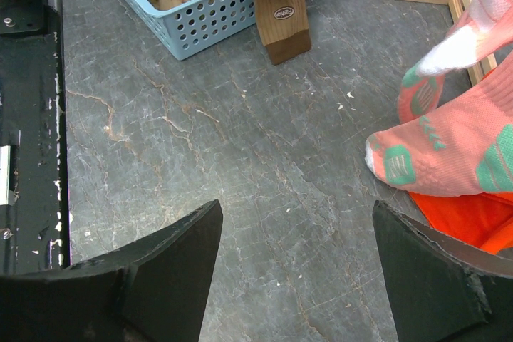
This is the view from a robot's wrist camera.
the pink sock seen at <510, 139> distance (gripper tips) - 17.3 cm.
